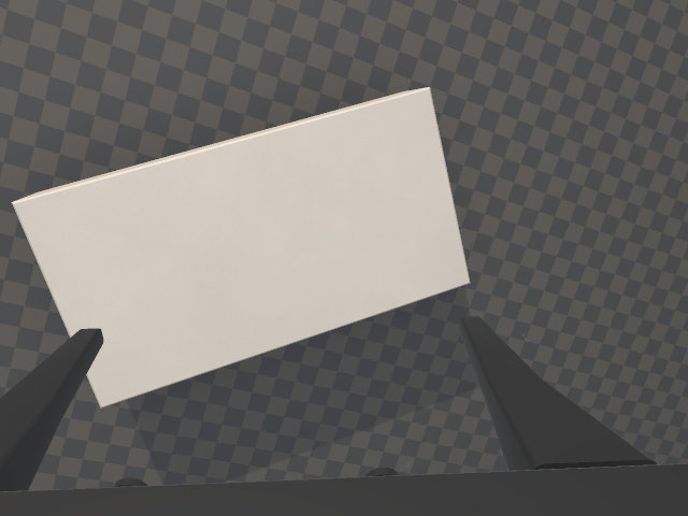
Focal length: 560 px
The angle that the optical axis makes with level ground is 72 degrees.
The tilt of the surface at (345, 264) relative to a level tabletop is 0 degrees.
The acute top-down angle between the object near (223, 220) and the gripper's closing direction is 14 degrees.
